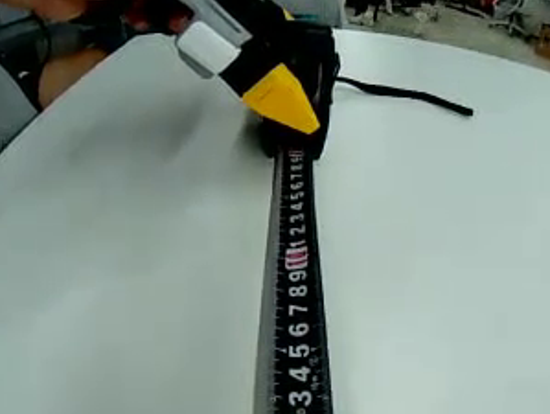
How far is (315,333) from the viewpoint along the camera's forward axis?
0.148 metres

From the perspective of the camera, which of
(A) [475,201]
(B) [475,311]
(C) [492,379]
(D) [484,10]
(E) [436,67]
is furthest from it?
(D) [484,10]

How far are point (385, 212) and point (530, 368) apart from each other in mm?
121

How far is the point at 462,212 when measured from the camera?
0.738ft

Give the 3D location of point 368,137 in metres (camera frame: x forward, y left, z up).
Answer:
(0.289, -0.071, 0.055)

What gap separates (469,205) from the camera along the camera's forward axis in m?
0.231

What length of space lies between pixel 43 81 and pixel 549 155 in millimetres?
1147

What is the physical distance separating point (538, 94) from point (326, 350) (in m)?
0.468

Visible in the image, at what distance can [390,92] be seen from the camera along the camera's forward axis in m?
0.347

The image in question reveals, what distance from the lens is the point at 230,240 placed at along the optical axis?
20.7cm

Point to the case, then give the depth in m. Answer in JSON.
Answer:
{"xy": [311, 61], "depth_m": 0.240}

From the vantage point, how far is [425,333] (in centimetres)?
16.0

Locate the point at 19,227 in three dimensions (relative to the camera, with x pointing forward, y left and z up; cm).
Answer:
(22.1, 17.2, -0.7)

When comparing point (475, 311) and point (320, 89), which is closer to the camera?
point (475, 311)

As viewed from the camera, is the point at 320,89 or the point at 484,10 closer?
the point at 320,89

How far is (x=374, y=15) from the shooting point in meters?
3.482

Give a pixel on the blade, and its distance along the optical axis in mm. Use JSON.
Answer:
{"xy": [298, 346], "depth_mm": 143}

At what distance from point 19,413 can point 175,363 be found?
0.081 m

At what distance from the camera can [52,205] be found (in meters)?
0.236
